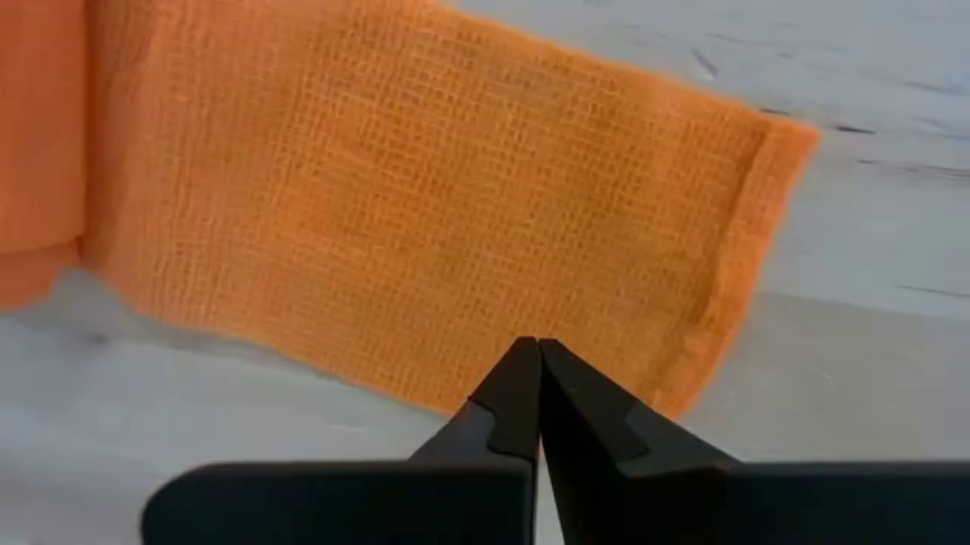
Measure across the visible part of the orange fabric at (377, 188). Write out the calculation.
Actual size: about 17.3 cm
Endpoints: (93, 99), (745, 304)
Size in the image = sqrt((745 - 93)^2 + (304 - 99)^2) = 683 px
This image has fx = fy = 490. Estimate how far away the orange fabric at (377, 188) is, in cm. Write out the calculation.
Distance from the camera = focal length * actual size / size in the image = 490 * 17.3 / 683 = 12.4 cm
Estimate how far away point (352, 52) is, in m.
0.116
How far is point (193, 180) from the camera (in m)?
0.129
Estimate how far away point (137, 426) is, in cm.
15.5
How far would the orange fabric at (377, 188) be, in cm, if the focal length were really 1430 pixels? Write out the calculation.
Distance from the camera = focal length * actual size / size in the image = 1430 * 17.3 / 683 = 36.2 cm
